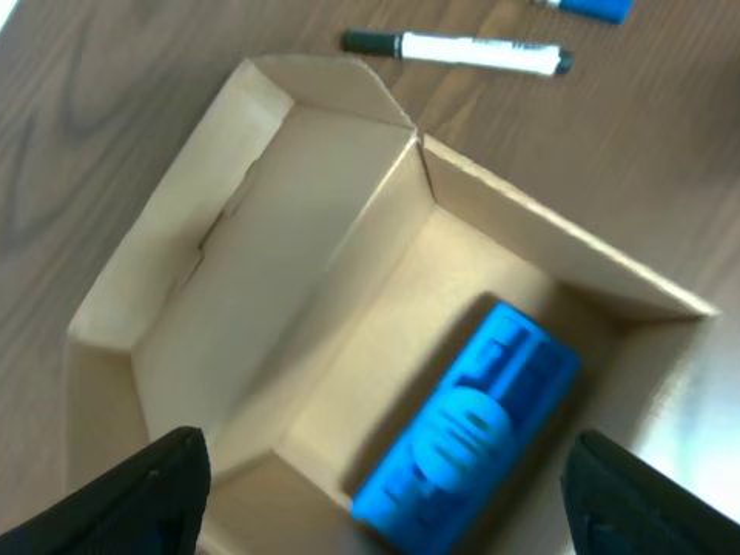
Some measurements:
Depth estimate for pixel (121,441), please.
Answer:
22.7 centimetres
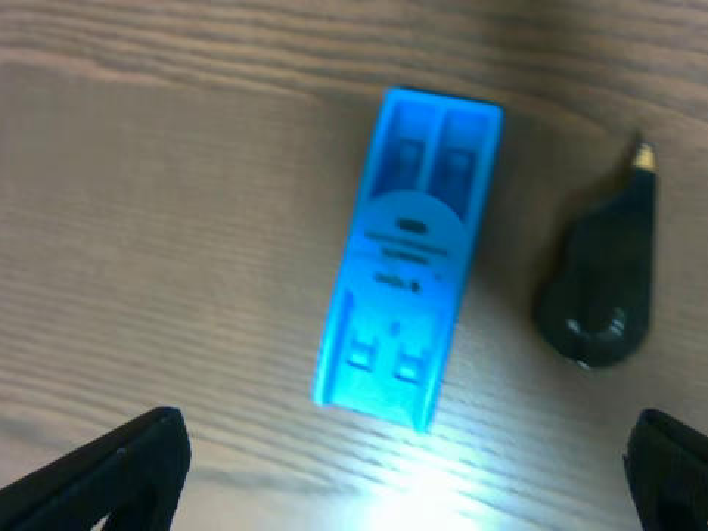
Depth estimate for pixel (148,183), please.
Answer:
25.8 centimetres
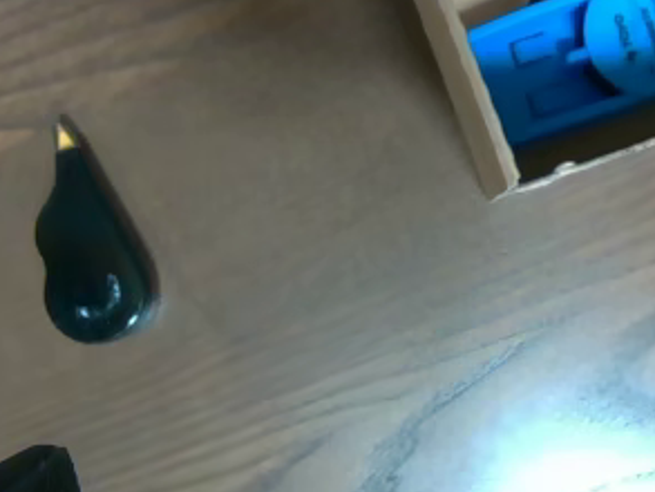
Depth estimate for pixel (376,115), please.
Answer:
32.3 centimetres
